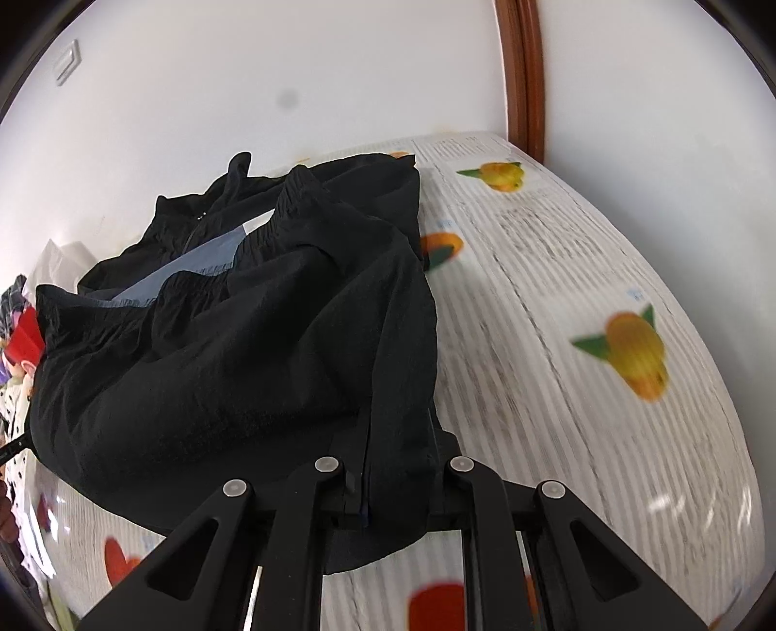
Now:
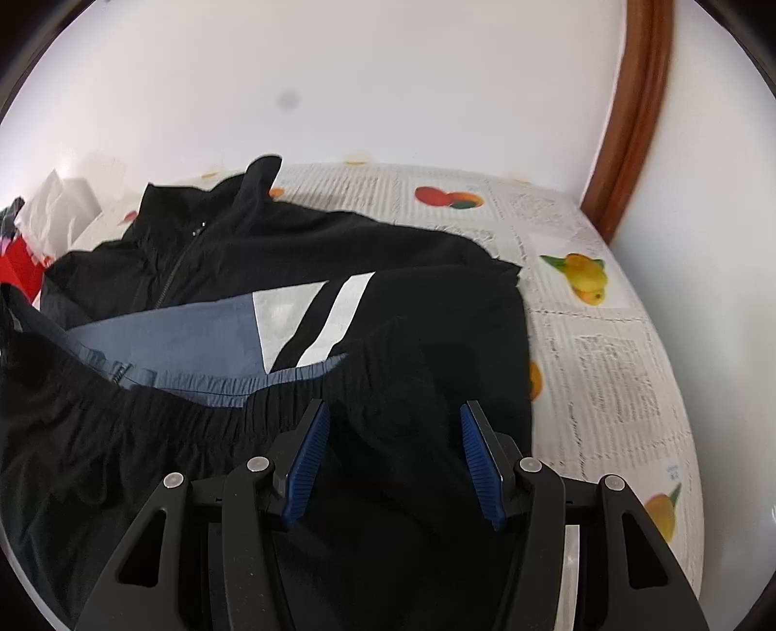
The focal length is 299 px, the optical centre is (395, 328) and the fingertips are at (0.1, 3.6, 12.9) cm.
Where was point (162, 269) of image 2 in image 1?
[178, 245]
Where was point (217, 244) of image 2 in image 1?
[216, 214]
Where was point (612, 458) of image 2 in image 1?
[551, 285]
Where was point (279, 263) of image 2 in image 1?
[258, 209]
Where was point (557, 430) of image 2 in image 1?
[484, 272]
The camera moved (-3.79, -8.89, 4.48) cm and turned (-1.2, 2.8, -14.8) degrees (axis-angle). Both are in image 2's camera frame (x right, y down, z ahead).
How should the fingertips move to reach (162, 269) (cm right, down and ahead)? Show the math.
Match in image 1: (178, 245)
Lens distortion: too large to triangulate
Depth ≈ 22.2 cm
Right of the camera ≈ -22.8 cm
Down from the camera ≈ -5.7 cm
From the fingertips = (right, down, depth) - fingertips = (-22.8, -5.7, 22.2) - (0.1, 3.6, 12.9) = (-22.9, -9.3, 9.3) cm
Is that point where the fingertips would close? no
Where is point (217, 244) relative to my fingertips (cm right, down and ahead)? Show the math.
Match in image 1: (216, 214)
Lens distortion: too large to triangulate
Depth ≈ 21.5 cm
Right of the camera ≈ -15.2 cm
Down from the camera ≈ -7.1 cm
From the fingertips = (right, down, depth) - fingertips = (-15.2, -7.1, 21.5) - (0.1, 3.6, 12.9) = (-15.3, -10.7, 8.6) cm
Is that point where the fingertips would close? no
